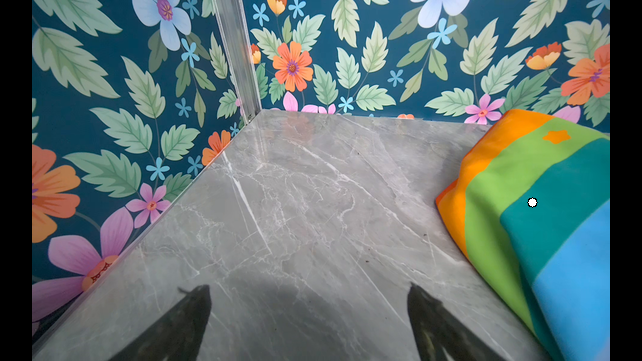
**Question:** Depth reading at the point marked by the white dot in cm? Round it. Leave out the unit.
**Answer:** 16

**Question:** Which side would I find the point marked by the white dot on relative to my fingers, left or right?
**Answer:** right

